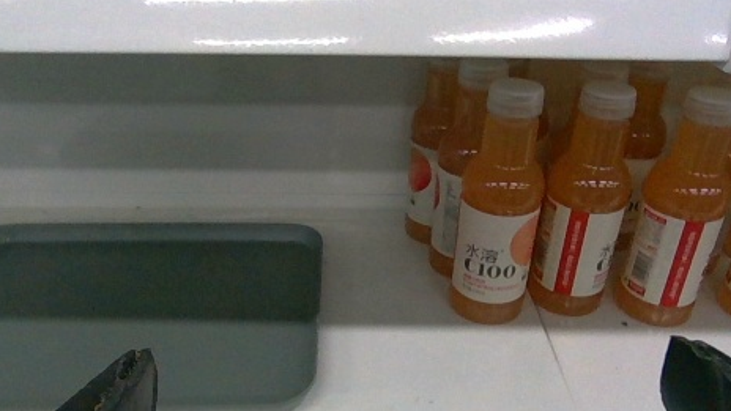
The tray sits 17.4 inches from the gripper's fingertips.
